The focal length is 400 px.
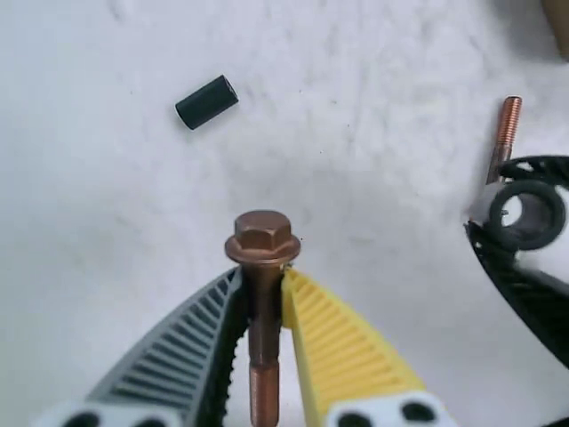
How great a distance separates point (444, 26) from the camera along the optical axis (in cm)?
25.2

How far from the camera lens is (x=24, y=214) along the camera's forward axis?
293 millimetres

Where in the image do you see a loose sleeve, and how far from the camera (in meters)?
[205,101], 0.253 meters

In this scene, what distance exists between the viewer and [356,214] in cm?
26.2

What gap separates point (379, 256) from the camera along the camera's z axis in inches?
10.29

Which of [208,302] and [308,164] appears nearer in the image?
[208,302]

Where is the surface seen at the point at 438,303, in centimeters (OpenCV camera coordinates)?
(9.8, 5.6, 25.8)

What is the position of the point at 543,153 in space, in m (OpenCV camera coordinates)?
(0.158, -0.038, 0.247)

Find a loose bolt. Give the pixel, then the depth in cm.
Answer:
[504, 132], 24.5 cm

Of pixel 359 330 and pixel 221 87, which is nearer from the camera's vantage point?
pixel 359 330

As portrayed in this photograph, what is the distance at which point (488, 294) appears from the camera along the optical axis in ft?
0.834

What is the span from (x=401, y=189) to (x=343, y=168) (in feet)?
0.129

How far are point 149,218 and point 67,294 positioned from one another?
0.084 metres

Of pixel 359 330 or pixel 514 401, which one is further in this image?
pixel 514 401

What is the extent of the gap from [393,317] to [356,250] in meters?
0.049

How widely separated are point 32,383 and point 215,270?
0.167 m

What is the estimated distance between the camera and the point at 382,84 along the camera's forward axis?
25.7 cm

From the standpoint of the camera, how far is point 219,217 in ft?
0.898

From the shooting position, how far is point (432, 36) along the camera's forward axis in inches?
9.95
